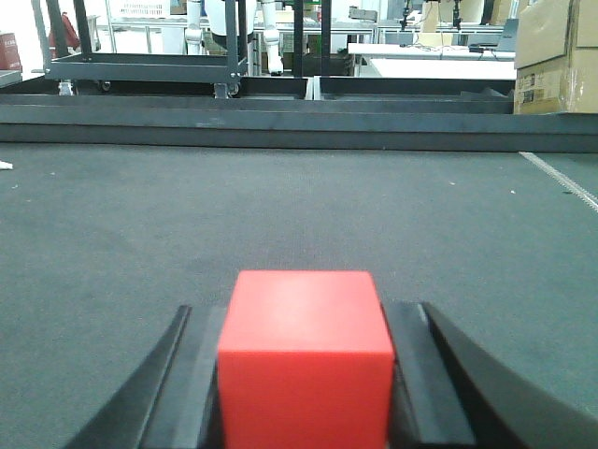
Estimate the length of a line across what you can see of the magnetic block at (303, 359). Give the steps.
Actual span: about 3.6 cm
Endpoints: (217, 359), (395, 359)
Span in pixels = 395 - 217 = 178 px
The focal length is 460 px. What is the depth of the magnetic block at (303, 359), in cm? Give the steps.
Distance from the camera = focal length * actual span / span in pixels = 460 * 3.6 / 178 = 9.3 cm
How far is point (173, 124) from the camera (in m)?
0.947
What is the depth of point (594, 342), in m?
0.438
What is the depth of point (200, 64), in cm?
173.4
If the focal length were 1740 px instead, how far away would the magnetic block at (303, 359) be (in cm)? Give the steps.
Distance from the camera = focal length * actual span / span in pixels = 1740 * 3.6 / 178 = 35.2 cm
